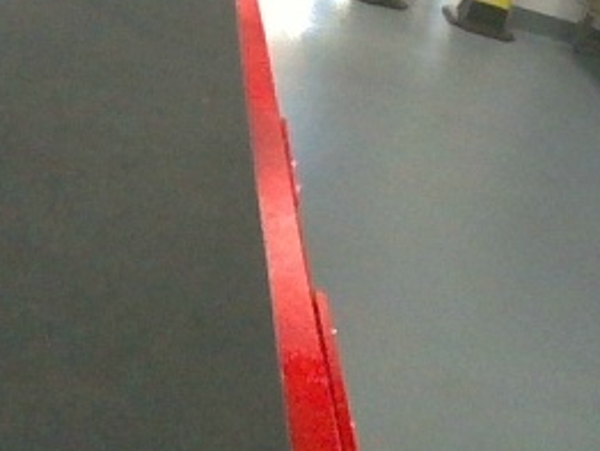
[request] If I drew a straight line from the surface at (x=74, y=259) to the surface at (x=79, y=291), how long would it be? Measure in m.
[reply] About 0.034 m
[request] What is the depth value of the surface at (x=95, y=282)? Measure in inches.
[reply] About 22.5 in
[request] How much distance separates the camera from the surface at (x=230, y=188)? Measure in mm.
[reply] About 715 mm
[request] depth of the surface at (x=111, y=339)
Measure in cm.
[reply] About 52.5 cm
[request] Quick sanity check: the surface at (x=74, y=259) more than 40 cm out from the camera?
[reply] Yes
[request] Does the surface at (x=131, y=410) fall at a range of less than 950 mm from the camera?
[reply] Yes
